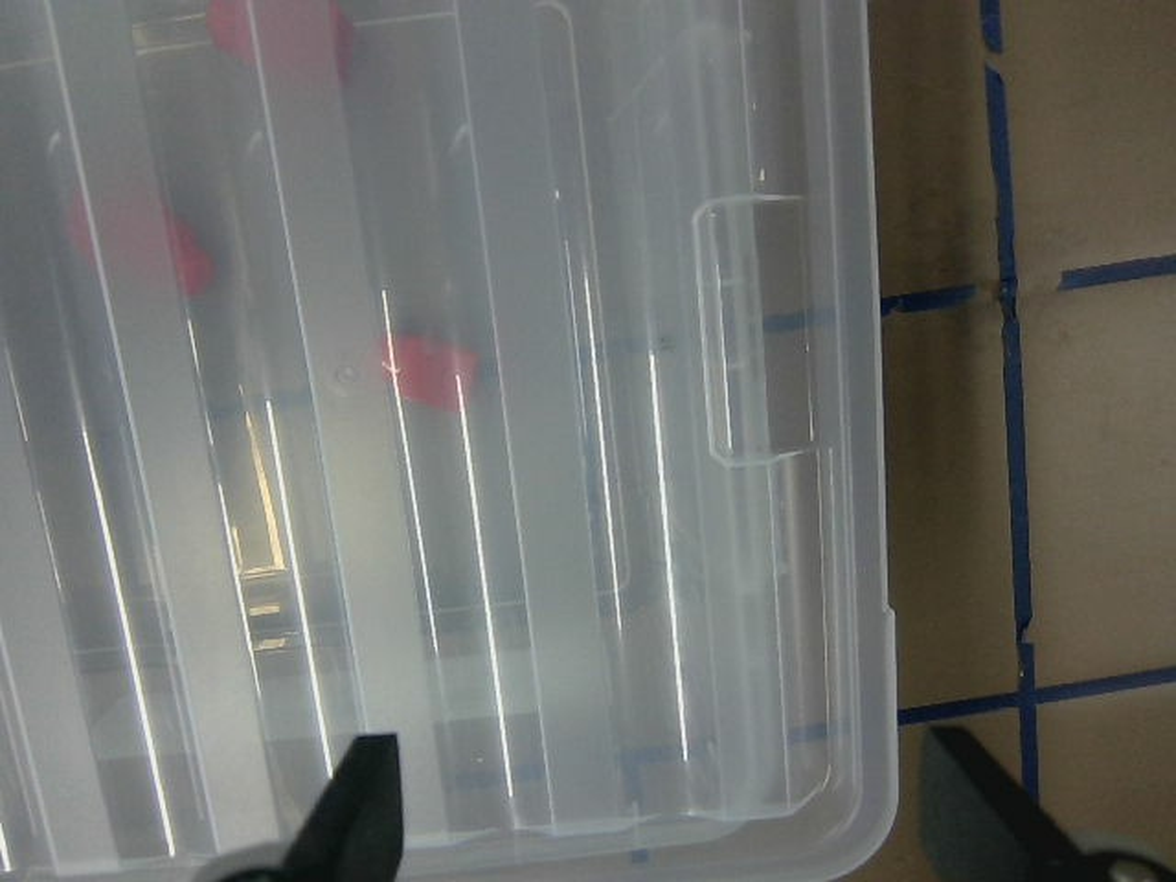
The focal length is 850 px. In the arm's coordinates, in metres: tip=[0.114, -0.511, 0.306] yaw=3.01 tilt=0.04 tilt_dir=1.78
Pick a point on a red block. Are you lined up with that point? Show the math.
Red block: at (427, 368)
Going straight down, the gripper lands at: (607, 473)
Offset right in the picture ≈ -0.081 m
Offset up in the picture ≈ 0.063 m
Picture right, in the arm's axes = (cos(yaw), sin(yaw)) = (cos(3.01), sin(3.01)) = (-0.991, 0.131)
Picture up, in the arm's axes = (-sin(yaw), cos(yaw)) = (-0.131, -0.991)
Move = offset right × picture right + offset up × picture up = -0.081 × (-0.991, 0.131) + 0.063 × (-0.131, -0.991) = (0.072, -0.073) m
New position = tip + move = (0.114, -0.511) + (0.072, -0.073) = (0.186, -0.584) m
Length of the move = √(0.072² + (-0.073)²) = 0.103 m
Lined up (within 0.02 m)? 0.103 ≥ 0.02, so no
